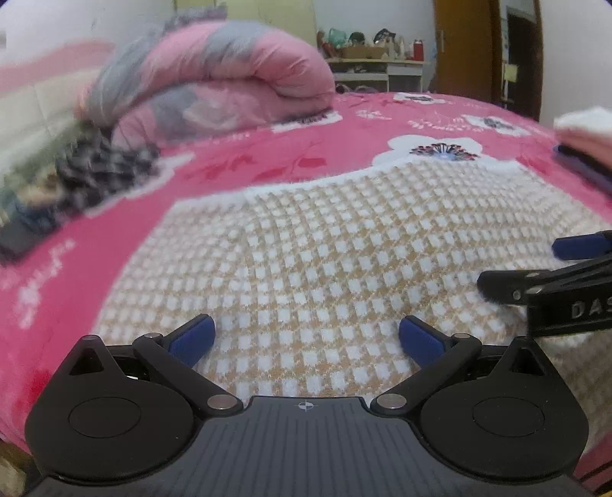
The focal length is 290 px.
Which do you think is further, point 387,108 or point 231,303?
point 387,108

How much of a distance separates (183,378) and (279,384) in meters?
0.066

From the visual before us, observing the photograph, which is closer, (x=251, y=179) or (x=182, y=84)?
(x=251, y=179)

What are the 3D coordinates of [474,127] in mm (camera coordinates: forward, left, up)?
(604, -435, 314)

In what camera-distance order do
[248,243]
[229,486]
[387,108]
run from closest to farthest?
1. [229,486]
2. [248,243]
3. [387,108]

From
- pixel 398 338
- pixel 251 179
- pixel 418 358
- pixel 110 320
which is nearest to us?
pixel 418 358

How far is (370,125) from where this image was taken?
0.622 m

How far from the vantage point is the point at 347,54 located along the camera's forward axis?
5.935 ft

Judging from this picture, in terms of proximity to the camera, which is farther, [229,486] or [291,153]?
[291,153]

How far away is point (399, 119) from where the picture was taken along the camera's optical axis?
65.7 centimetres

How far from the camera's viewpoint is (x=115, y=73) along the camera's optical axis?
0.594 metres

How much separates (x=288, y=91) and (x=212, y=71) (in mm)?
211

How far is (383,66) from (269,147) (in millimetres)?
1855

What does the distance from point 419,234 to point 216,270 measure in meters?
0.134

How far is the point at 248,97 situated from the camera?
66.7cm

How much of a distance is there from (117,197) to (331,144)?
42.8 centimetres

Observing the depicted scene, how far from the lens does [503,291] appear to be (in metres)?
0.125

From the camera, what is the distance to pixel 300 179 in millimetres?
411

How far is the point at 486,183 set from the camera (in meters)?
0.210

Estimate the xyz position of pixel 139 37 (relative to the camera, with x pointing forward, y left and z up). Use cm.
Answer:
(63.6, 55.1, 70.1)

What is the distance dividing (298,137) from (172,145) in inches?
14.57

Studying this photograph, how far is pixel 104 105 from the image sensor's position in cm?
62.7

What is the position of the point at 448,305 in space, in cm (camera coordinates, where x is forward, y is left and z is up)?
(14.1, -7.8, -3.1)
